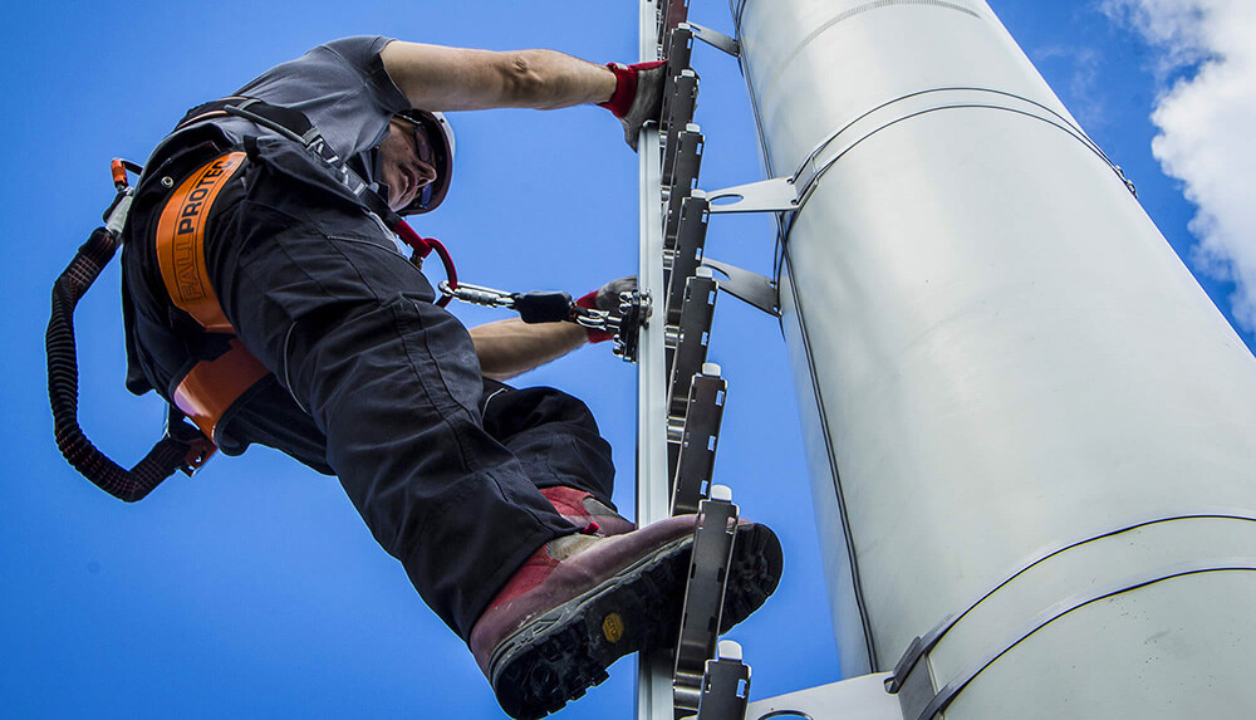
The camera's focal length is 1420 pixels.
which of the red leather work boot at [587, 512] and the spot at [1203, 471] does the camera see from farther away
The red leather work boot at [587, 512]
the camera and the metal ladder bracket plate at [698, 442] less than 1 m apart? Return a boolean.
False
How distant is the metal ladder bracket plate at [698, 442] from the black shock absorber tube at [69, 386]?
Roughly 1.03 m
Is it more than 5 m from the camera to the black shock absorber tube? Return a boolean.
False
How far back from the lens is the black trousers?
Roughly 1.77 m
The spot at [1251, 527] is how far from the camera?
Roughly 1.40 m
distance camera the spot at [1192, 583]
Roughly 1.37 m
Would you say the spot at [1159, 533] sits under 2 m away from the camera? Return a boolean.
True
